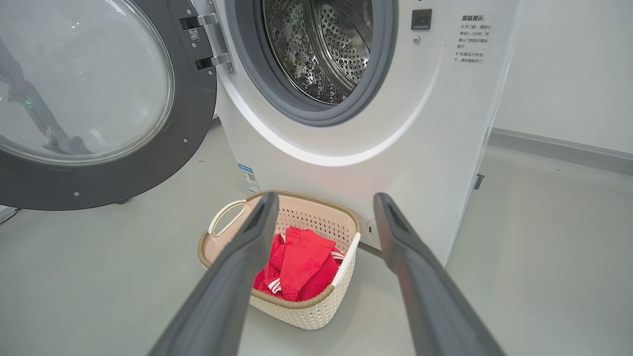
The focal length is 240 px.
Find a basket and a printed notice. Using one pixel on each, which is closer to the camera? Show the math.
Basket: pixel (306, 213), depth ≈ 53.2 cm
Printed notice: pixel (473, 36), depth ≈ 23.6 cm
Comparison: 23.6 < 53.2
Closer to the camera: printed notice
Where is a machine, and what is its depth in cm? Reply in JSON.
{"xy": [124, 84], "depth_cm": 36.9}
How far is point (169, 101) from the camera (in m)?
0.42
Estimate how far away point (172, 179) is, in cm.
97.5
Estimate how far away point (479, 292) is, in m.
0.45
